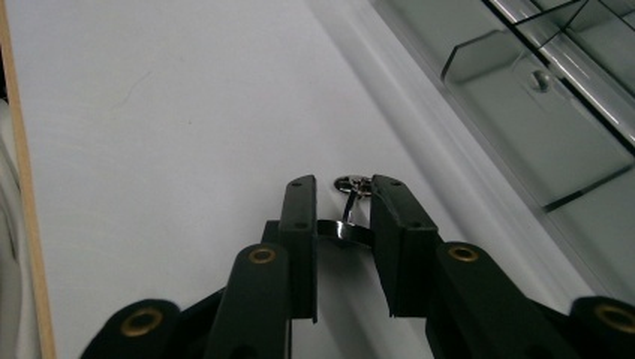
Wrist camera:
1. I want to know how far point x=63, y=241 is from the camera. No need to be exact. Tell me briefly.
About 11 cm from the camera.
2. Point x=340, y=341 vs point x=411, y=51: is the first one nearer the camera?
yes
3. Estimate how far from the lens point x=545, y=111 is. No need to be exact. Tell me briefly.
Maybe 13 cm.
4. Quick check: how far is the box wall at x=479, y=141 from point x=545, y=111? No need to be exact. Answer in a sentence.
They're about 3 cm apart.
